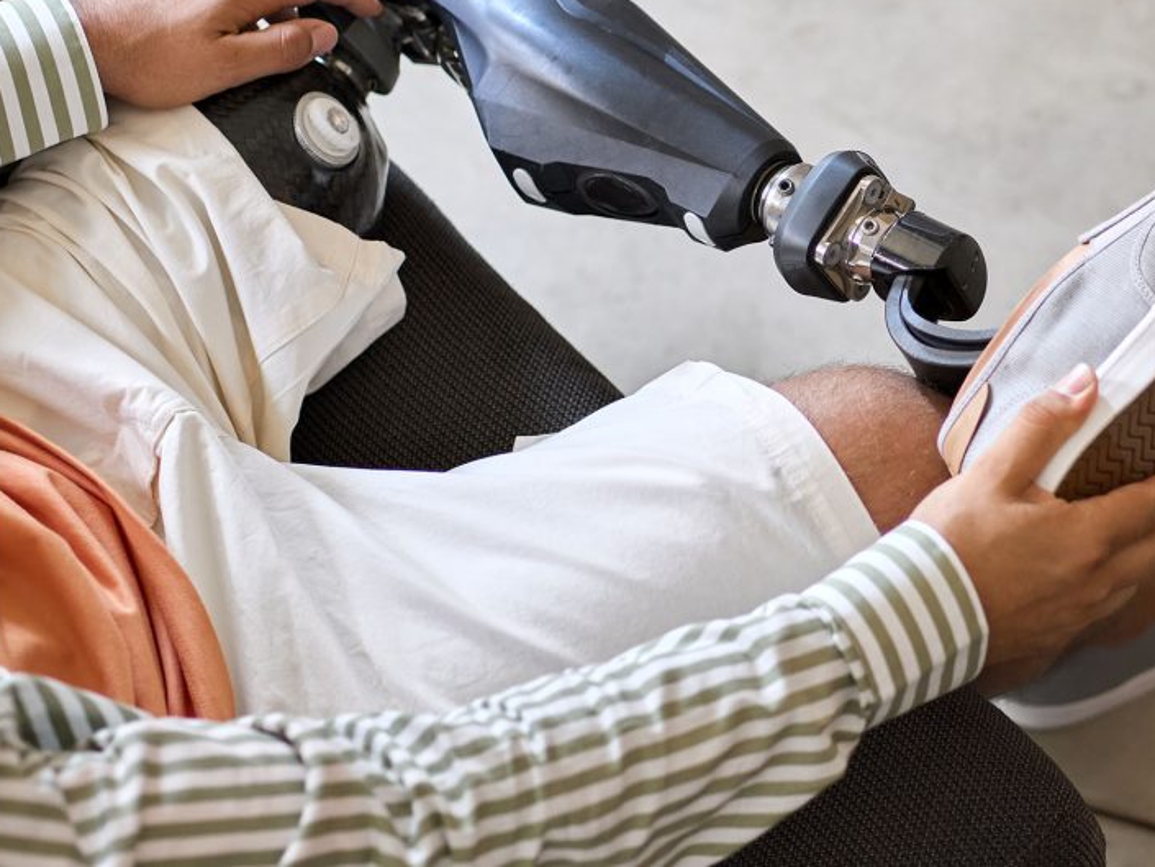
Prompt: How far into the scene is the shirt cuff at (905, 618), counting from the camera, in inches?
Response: That's 39.5in.

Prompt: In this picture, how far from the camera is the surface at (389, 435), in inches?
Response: Depth: 46.7in.

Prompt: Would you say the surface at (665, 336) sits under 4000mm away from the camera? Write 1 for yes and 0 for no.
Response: 1

